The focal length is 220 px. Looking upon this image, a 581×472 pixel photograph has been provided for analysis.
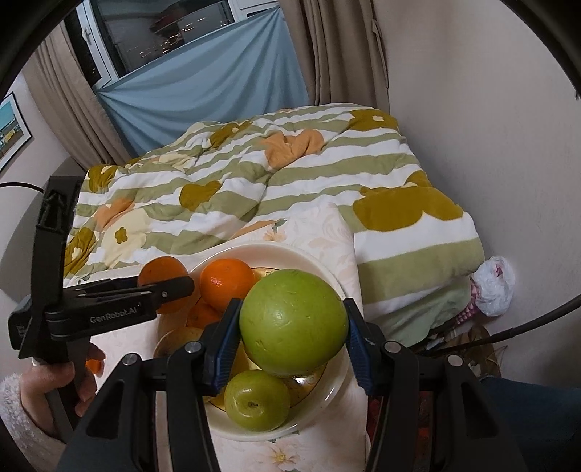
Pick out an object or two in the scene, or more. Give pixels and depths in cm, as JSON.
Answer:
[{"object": "green apple", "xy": [292, 322], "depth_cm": 8.4}]

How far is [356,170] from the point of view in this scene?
59.8 centimetres

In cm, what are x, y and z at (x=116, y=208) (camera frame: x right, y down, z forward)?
(-76.9, -17.4, 74.6)

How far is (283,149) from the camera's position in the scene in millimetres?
700

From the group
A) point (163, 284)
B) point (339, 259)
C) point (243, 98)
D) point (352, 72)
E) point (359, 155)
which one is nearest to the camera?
point (163, 284)

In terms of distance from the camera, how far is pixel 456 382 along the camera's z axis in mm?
48

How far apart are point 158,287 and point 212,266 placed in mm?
72

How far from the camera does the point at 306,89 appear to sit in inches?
43.90

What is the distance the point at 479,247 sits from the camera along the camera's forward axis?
303mm

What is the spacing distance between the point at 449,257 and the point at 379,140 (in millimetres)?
495

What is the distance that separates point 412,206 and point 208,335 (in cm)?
40.3

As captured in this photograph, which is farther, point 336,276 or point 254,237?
point 254,237

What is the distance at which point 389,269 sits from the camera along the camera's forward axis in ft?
1.181

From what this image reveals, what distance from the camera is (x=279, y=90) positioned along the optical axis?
1.107 meters

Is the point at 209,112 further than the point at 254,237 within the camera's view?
Yes

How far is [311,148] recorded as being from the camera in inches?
27.83

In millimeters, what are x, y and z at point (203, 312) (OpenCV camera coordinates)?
(-88, 65, 206)

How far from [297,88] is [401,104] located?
2.127 feet
